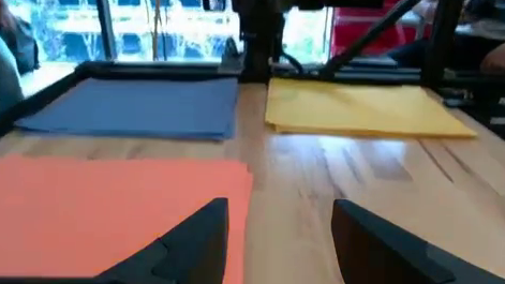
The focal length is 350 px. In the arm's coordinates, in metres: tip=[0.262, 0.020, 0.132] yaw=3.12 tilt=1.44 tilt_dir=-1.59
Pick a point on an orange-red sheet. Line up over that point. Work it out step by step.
Orange-red sheet: pixel (67, 210)
Where the gripper would land: below the image
Gap right in the image ≈ -0.184 m
Gap up in the image ≈ 0.172 m
Image right, in the arm's axes = (cos(yaw), sin(yaw)) = (cos(3.12), sin(3.12)) = (-1.000, 0.022)
Image up, in the arm's axes = (-sin(yaw), cos(yaw)) = (-0.022, -1.000)
Move = gap right × image right + gap up × image up = -0.184 × (-1.000, 0.022) + 0.172 × (-0.022, -1.000) = (0.180, -0.176) m
Target = tip + move = (0.262, 0.020) + (0.180, -0.176) = (0.442, -0.156) m
Length of the move = √(0.180² + (-0.176)²) = 0.252 m
Lined up already (within 0.02 m)? 0.252 ≥ 0.02, so no
